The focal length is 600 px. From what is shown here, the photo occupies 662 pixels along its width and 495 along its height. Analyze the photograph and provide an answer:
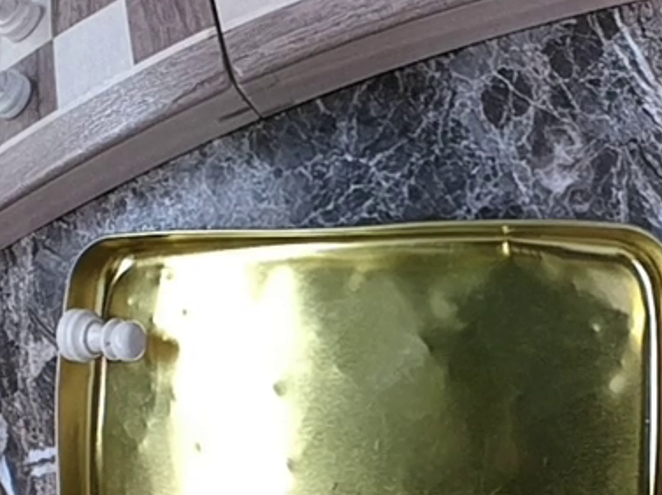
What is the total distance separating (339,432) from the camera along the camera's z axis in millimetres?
156

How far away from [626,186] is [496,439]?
0.260 feet

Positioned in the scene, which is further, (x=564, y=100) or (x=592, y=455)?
(x=564, y=100)

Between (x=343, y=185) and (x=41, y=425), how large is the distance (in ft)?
0.42

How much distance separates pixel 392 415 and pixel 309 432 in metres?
0.02

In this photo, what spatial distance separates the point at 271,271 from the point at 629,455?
11.1 cm

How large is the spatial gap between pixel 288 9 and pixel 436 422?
12.1cm

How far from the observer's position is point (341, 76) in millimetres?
175

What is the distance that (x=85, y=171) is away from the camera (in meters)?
0.18

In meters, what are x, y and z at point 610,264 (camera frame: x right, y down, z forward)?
(0.073, 0.003, 0.146)

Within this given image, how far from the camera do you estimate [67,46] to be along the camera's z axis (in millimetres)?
184

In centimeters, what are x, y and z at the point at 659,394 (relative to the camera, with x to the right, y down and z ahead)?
(8.5, 3.7, 13.6)

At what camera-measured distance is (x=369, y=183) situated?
17.3cm

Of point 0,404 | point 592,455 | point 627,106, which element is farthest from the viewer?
point 0,404

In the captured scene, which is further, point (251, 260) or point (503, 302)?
point (251, 260)

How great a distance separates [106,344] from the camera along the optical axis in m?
0.16

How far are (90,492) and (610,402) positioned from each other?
0.516ft

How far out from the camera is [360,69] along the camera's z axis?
174 millimetres

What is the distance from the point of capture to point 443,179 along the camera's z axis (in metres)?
0.17

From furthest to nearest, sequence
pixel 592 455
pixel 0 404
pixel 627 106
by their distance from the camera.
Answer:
pixel 0 404
pixel 627 106
pixel 592 455

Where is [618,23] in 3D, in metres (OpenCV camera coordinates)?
(0.087, -0.073, 0.166)

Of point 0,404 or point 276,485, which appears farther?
point 0,404

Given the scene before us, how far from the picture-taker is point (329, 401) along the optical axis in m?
0.16
